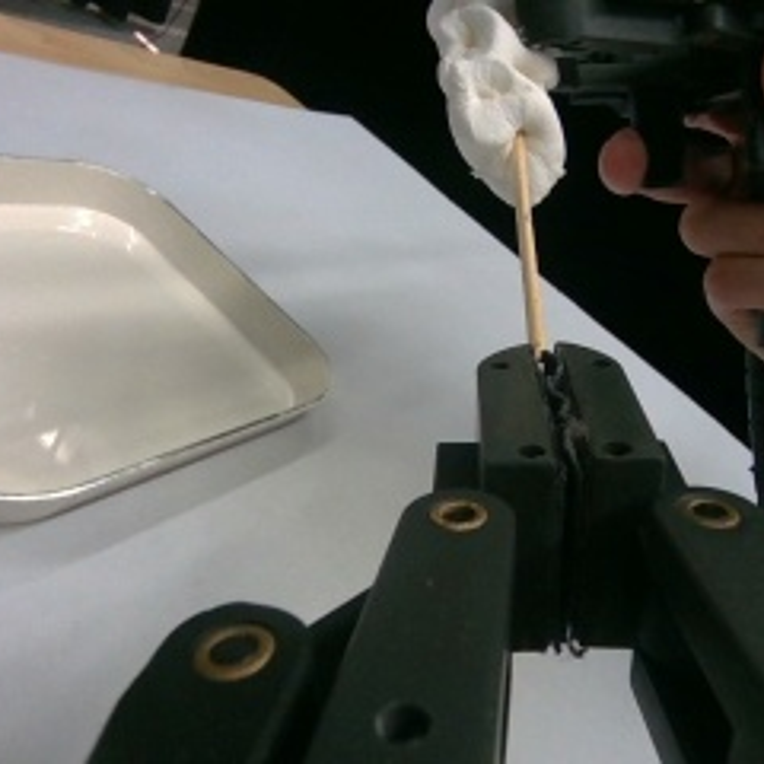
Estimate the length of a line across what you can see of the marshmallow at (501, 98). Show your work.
Real size ≈ 2.2 cm
Edge pixels: (446, 109), (546, 90)
Apparent size = sqrt((546 - 446)^2 + (109 - 90)^2) = 102 px
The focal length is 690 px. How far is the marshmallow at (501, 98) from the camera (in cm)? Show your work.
Distance = focal length * real size / apparent size = 690 * 2.2 / 102 = 14.9 cm
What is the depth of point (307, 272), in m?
0.366
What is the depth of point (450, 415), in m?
0.338
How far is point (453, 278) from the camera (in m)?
0.476
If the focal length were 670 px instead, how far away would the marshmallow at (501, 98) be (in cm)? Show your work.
Distance = focal length * real size / apparent size = 670 * 2.2 / 102 = 14.5 cm
